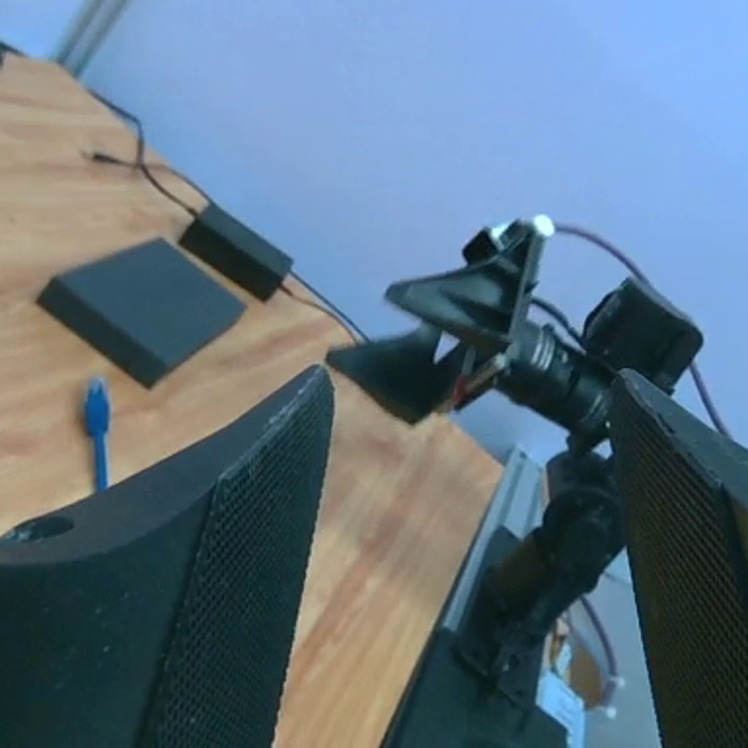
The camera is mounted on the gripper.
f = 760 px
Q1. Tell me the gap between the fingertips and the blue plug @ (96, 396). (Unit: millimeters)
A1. Roughly 396 millimeters.

